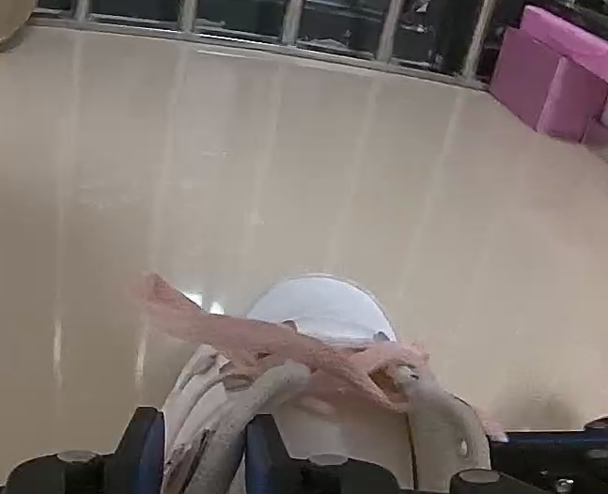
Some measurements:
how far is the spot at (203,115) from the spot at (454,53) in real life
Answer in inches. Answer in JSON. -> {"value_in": 18}
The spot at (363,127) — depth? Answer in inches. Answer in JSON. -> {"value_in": 26}
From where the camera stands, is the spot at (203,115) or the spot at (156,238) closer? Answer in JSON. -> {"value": "spot at (156,238)"}
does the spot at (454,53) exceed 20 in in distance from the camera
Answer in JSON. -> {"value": true}
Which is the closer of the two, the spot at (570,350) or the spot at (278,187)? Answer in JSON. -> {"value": "spot at (570,350)"}
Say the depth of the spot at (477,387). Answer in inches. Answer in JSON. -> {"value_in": 14}
